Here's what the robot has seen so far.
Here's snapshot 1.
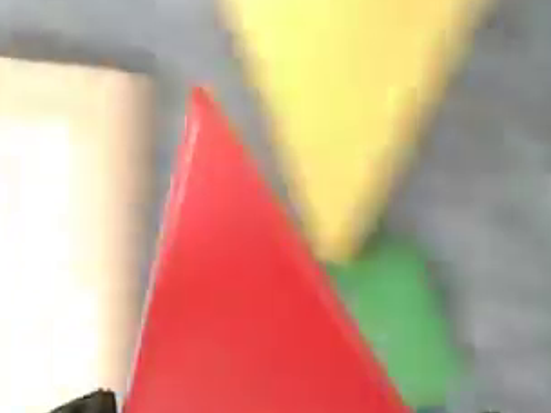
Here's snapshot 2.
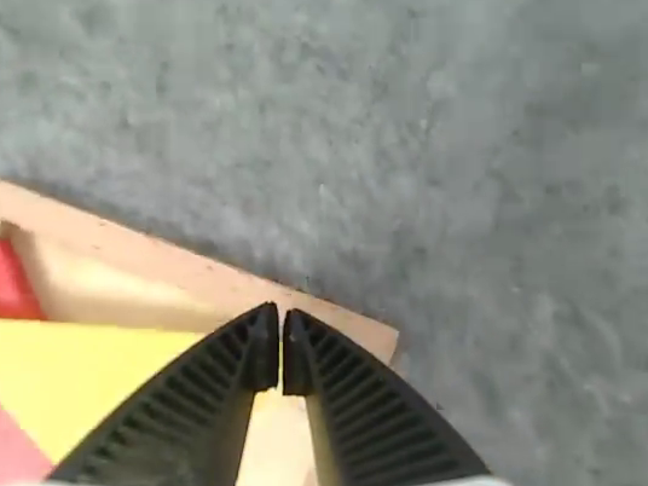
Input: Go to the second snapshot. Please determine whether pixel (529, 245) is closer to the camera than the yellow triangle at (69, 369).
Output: No.
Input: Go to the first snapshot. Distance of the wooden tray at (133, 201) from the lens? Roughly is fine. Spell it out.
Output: Eighteen centimetres.
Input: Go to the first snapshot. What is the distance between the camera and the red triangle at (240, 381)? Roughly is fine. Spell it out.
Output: Eleven centimetres.
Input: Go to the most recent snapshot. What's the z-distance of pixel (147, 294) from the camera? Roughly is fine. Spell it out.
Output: Fifteen centimetres.
